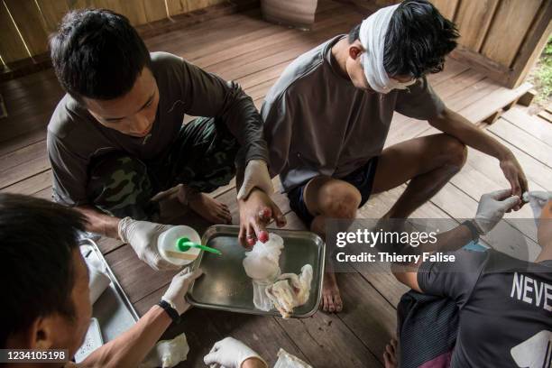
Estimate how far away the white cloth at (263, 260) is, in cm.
122.0
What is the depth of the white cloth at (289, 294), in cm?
118.6
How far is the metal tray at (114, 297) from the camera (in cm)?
128.3
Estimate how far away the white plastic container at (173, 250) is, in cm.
107.5
